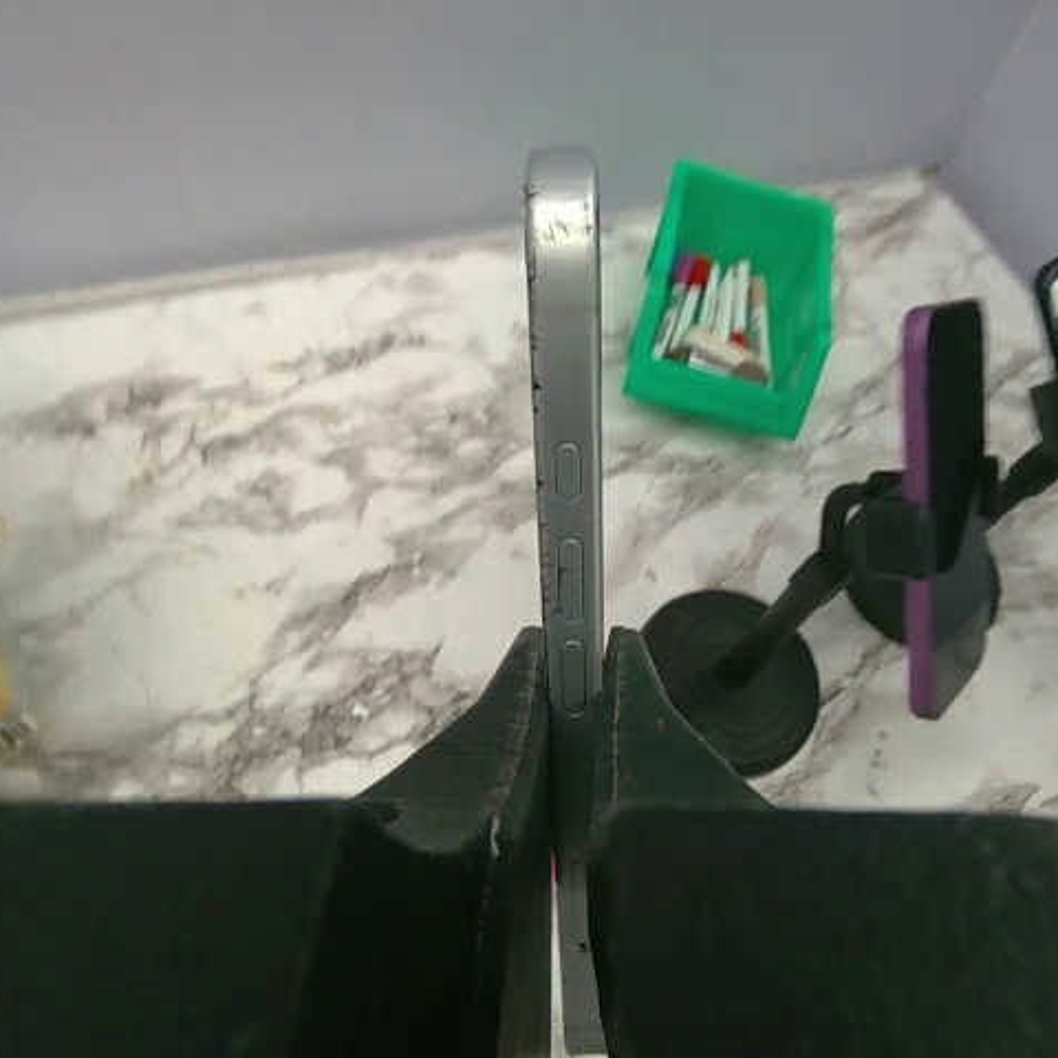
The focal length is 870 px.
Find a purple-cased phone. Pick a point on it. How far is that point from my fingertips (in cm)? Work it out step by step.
Where the fingertips would meet: pixel (587, 649), depth ~ 14.9 cm
Purple-cased phone: pixel (944, 402), depth ~ 28.6 cm
Forward = object depth - fingertip depth = 28.6 - 14.9 = 13.7 cm
Right of the fingertips ~ 11.2 cm
Down from the fingertips ~ -6.4 cm
Straight-line distance = sqrt(forward**2 + right**2 + down**2) = sqrt(13.7**2 + 11.2**2 + (-6.4)**2) = 18.8 cm
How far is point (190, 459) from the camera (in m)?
0.494
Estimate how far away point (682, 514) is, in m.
0.554
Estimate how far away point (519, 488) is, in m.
0.535
